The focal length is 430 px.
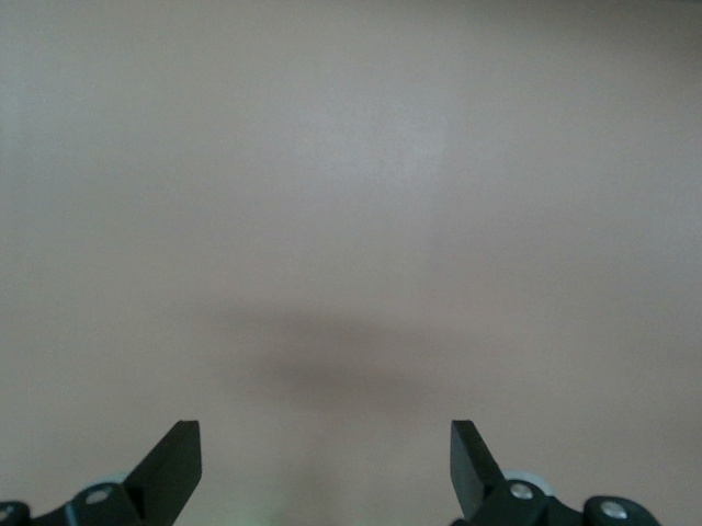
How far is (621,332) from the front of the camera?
613mm

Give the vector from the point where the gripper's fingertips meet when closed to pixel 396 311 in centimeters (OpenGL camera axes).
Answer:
(7.2, -0.2, -45.8)

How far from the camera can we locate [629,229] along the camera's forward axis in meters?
0.595

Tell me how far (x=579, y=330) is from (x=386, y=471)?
358 mm

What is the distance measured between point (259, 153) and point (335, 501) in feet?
1.773

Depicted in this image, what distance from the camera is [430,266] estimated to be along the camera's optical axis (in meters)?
0.613

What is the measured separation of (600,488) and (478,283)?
0.368 metres

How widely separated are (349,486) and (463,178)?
0.496 m

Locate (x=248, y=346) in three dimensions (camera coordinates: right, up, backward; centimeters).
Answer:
(-15.9, -11.9, -63.7)

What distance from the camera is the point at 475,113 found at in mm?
585

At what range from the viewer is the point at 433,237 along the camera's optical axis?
60.8 cm

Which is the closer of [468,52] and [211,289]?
[468,52]

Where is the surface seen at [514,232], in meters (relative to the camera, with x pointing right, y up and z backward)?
(0.228, 0.050, -0.602)

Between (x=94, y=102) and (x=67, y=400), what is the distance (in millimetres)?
455

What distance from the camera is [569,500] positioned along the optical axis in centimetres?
64.1

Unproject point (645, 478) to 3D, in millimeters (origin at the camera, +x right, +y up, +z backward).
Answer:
(438, -317, -634)

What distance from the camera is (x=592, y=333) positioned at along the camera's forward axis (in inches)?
24.19

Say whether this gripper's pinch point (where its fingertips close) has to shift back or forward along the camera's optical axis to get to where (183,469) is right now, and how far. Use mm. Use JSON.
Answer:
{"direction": "back", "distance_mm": 22}

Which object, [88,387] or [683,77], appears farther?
[88,387]

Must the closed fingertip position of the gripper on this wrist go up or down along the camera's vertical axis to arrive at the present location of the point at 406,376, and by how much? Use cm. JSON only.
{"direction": "down", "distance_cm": 10.0}

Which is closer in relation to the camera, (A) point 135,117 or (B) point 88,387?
(A) point 135,117

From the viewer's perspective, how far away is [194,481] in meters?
0.152

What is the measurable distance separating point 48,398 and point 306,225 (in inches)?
19.32

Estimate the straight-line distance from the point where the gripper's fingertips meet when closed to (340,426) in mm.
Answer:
515

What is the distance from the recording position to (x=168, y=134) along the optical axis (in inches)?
23.85
